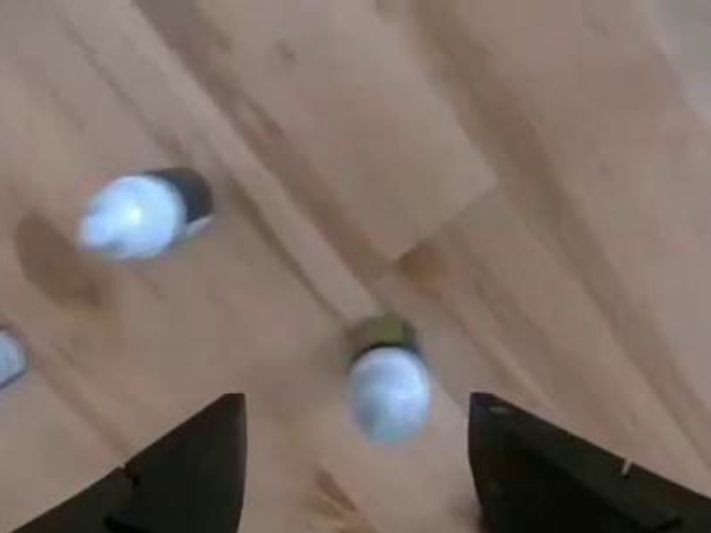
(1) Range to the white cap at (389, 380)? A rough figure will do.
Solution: 13 cm.
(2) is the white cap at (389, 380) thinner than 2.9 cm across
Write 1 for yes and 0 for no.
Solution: 1
